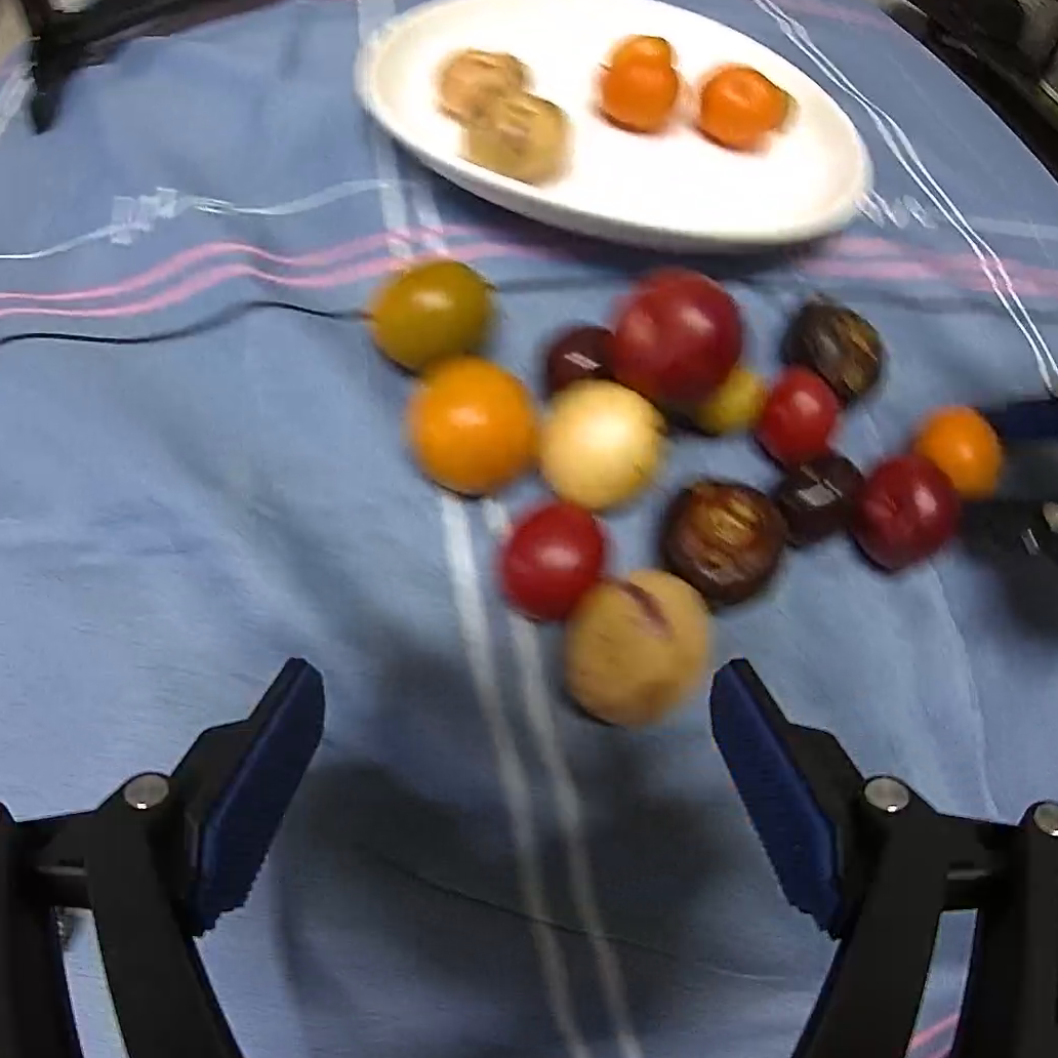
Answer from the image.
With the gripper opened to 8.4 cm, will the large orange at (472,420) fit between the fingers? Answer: Yes
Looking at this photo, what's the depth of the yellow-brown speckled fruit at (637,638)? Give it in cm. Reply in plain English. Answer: The distance between the lens and the yellow-brown speckled fruit at (637,638) is 14.7 cm.
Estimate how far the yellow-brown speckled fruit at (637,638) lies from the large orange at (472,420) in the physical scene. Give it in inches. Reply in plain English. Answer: The direct distance between the large orange at (472,420) and the yellow-brown speckled fruit at (637,638) works out to 2.9 in.
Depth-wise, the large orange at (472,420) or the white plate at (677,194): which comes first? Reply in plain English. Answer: The nearer to the camera, of the large orange at (472,420) and the white plate at (677,194), is the large orange.
